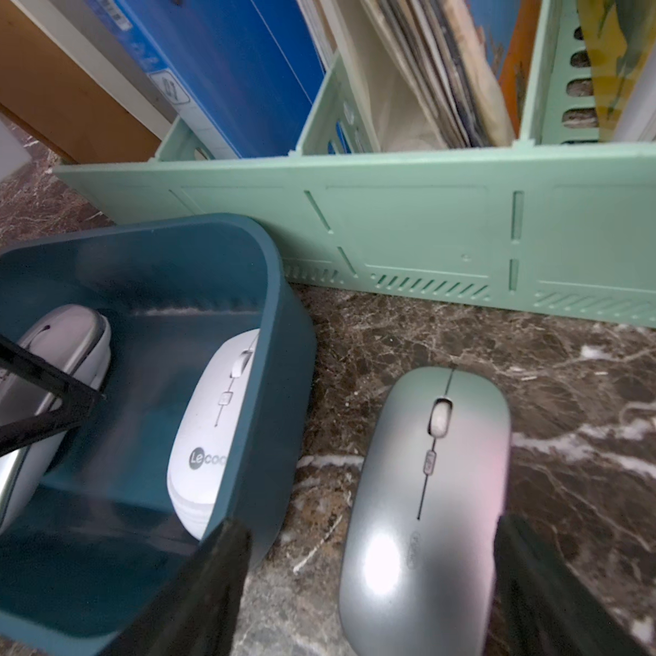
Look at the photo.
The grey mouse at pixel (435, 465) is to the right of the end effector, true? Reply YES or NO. YES
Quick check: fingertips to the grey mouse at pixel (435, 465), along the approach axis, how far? 4.4 cm
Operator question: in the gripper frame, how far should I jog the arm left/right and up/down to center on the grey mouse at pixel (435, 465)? 2.6 cm to the right, then 2.0 cm down
